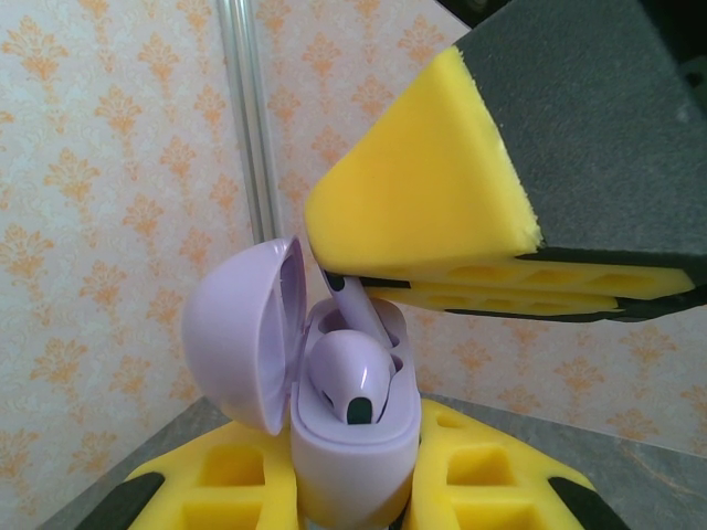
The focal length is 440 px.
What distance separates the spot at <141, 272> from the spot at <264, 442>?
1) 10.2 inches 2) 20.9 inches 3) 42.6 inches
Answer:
2
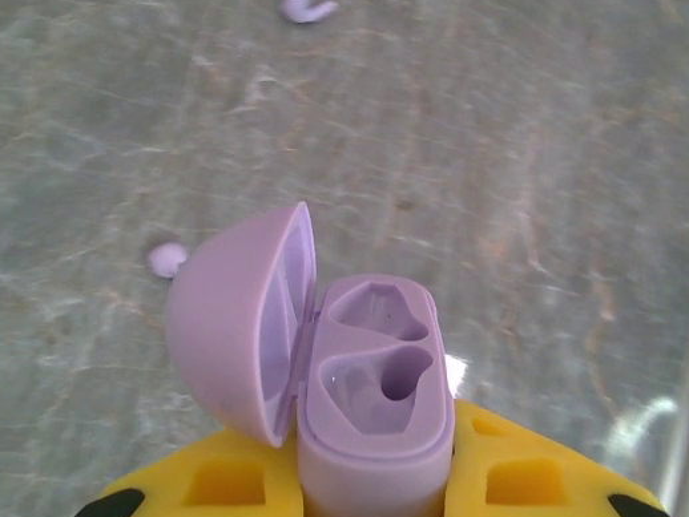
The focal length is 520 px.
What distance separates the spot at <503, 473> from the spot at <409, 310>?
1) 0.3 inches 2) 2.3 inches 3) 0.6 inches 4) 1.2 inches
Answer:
4
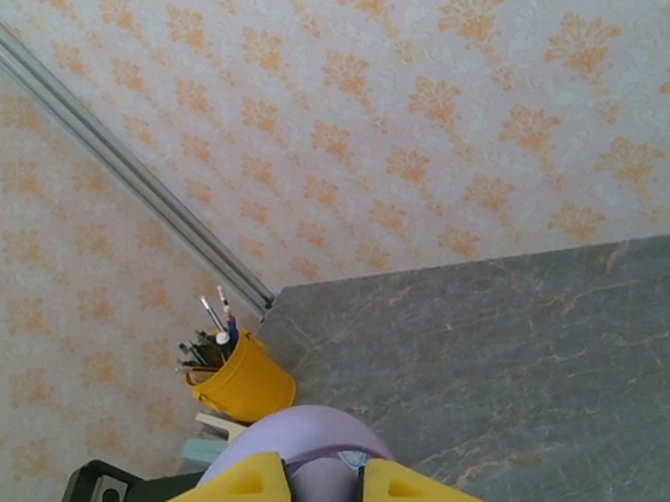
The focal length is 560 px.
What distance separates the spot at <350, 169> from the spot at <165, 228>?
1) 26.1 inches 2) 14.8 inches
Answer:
2
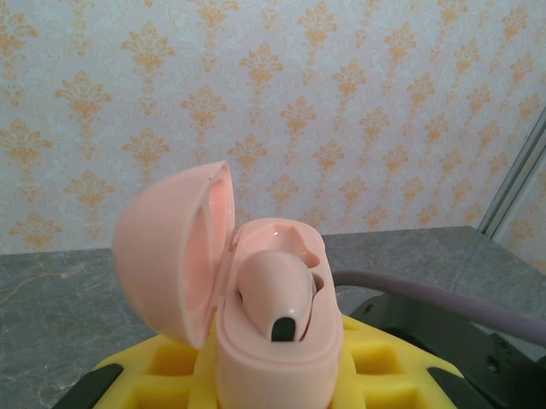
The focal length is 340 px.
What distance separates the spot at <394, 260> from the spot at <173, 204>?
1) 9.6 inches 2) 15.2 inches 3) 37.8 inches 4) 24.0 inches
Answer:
4
